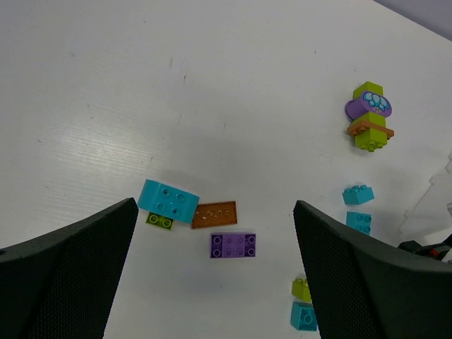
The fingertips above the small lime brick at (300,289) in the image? Yes.
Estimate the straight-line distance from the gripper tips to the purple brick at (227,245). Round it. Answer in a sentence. The straight-line distance between the gripper tips and the purple brick at (227,245) is 23cm.
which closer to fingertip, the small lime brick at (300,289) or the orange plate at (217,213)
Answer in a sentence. Between the orange plate at (217,213) and the small lime brick at (300,289), the end-of-arm tool is nearest to the orange plate.
